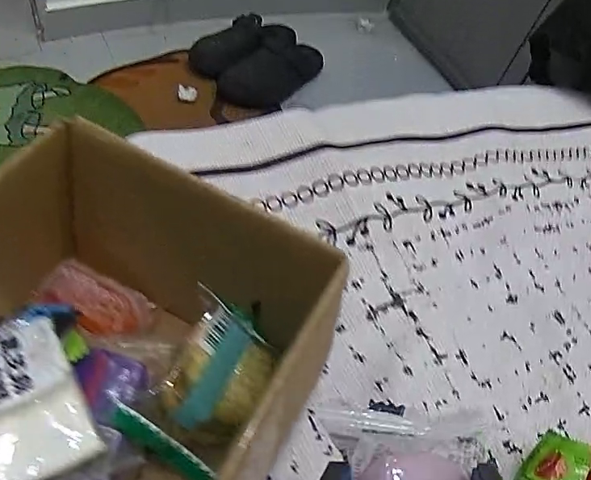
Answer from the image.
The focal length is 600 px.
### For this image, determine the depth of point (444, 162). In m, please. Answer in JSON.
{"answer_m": 0.433}

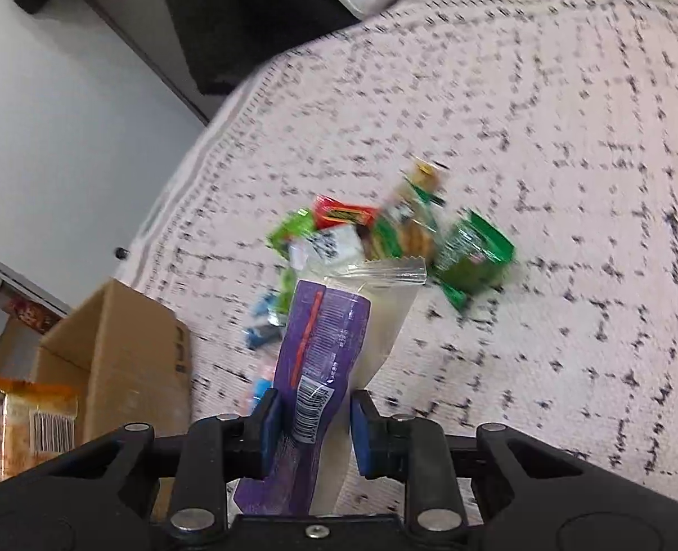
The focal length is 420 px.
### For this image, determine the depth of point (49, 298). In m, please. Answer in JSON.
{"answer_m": 1.238}

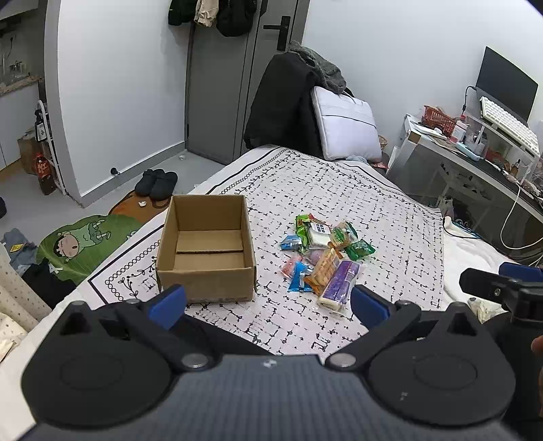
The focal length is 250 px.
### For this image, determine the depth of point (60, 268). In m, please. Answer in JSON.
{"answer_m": 0.844}

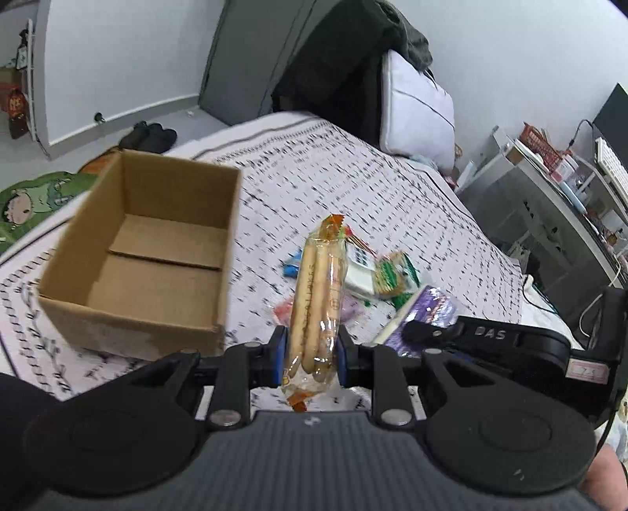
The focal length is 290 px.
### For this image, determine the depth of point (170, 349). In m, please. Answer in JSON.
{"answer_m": 0.196}

